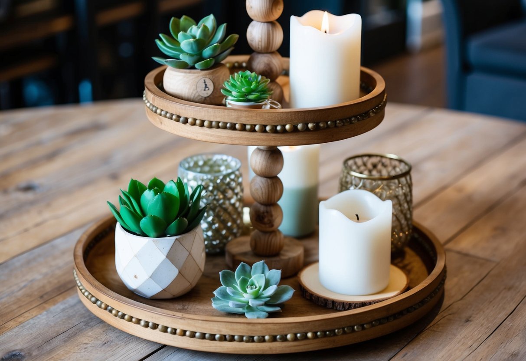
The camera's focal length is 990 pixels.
Query: How far from the camera would you say the textured glass candle holder at (x=217, y=195) is, in mm? Format: JSON
Result: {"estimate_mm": 1104}
Query: Tell me the distance between the camera and the two-tone green candle at (x=298, y=188). Measure in mm. Format: JSON
Result: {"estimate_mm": 1153}
Query: For pixel (x=516, y=169) and the white pillar candle at (x=355, y=243), whose distance to the camera is larger? Format: JSON
Result: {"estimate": "pixel (x=516, y=169)"}
Query: Compute the depth of the wood slice coaster at (x=347, y=300) in camera coordinates. Measure in mm. Format: JSON
Result: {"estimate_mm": 982}
Query: I need the actual distance from the wood slice coaster at (x=347, y=300) to the white pillar candle at (x=355, y=243), not the on-screen one. Measure in mm. Format: JSON
Result: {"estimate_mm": 57}
